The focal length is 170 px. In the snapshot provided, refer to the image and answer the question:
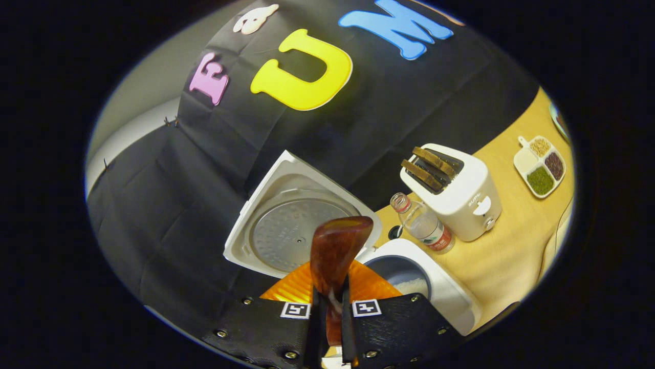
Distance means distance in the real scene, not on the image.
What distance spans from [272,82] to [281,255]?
575 mm

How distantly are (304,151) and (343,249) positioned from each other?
0.537m

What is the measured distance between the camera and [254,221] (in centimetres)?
20.7

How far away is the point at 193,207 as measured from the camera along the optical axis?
1.974 ft

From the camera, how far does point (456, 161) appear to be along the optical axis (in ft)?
0.791

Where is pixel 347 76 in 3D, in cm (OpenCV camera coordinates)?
(5.4, -36.9, 37.5)

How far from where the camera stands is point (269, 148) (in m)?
0.599

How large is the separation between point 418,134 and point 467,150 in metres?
0.204

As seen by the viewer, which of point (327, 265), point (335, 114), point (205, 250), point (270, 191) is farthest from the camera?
point (205, 250)

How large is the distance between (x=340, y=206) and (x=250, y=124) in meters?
0.556

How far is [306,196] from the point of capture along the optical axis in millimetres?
208

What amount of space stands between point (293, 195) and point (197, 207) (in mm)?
731

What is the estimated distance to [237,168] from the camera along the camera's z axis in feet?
2.173

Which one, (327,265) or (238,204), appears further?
(238,204)

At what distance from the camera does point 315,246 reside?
0.260ft

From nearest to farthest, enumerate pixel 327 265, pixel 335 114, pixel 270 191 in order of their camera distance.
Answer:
pixel 327 265 < pixel 270 191 < pixel 335 114

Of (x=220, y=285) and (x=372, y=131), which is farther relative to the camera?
(x=220, y=285)

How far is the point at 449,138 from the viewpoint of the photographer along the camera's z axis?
40.4cm

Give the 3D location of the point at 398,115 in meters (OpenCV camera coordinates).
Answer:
(0.209, -0.248, 0.420)

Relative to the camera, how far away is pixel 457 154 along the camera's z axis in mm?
249

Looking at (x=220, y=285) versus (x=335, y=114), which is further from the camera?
(x=220, y=285)

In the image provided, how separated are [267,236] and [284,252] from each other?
43 millimetres

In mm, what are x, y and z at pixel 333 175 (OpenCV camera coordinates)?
(18, -52, 598)
